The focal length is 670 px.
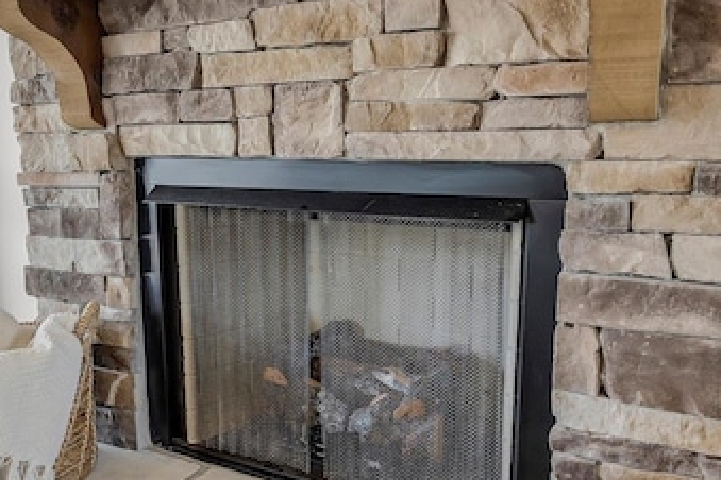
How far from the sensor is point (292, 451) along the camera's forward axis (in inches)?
58.2

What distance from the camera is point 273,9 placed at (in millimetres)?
1269

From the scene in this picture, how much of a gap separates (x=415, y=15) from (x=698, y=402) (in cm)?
76

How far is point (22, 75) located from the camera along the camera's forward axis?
1665 millimetres

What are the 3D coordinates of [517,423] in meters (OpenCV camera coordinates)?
(0.28, 0.32, 1.16)

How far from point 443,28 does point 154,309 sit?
36.2 inches

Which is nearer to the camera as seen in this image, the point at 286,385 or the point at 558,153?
the point at 558,153

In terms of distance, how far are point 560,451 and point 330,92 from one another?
74 cm

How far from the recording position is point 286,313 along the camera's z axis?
145cm

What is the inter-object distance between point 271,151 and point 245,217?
0.21 meters

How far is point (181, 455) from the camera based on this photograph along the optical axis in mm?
1592

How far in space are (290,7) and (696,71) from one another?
2.31ft

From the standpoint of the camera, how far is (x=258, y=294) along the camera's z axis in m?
1.49

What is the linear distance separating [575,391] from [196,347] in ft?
2.94

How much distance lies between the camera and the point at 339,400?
1416 mm

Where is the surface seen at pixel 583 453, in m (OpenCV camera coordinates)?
(0.36, 0.35, 1.07)

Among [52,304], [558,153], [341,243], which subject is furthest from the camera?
[52,304]

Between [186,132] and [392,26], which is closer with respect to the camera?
[392,26]

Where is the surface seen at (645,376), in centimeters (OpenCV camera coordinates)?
(44, 21, 101)

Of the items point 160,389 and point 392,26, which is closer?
point 392,26

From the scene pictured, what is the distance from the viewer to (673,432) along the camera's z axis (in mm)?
996

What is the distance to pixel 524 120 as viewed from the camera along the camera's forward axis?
1.06 m

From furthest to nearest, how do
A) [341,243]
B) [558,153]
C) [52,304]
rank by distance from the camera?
1. [52,304]
2. [341,243]
3. [558,153]
